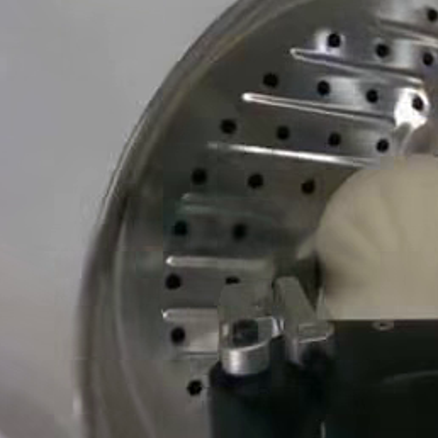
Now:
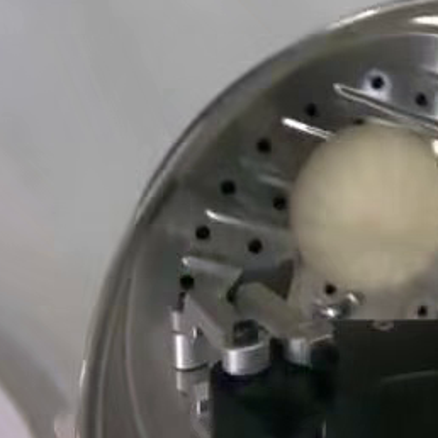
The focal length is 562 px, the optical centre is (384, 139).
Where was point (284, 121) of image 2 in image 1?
[244, 97]
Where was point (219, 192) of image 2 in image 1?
[191, 183]
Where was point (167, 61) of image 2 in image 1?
[112, 67]
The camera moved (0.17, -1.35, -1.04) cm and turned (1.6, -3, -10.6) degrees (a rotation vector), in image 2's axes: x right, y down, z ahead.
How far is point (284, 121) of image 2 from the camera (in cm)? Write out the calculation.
In image 1: (244, 97)
Lens distortion: small
Without the rotation = (244, 97) rotated by (-1.6, 3, 10.6) degrees = (283, 91)
Shift in y = 91 - 121 = -30 px
Pixels from centre = 91 - 139 = -48 px
Depth = (focal length * move down - pixels from centre * move ahead) / shift = (562 * (-1.35) - (-48) * (-1.04)) / (-30) = (-758.7 - 49.92) / (-30) = -808.62 / (-30) = 27.0 cm
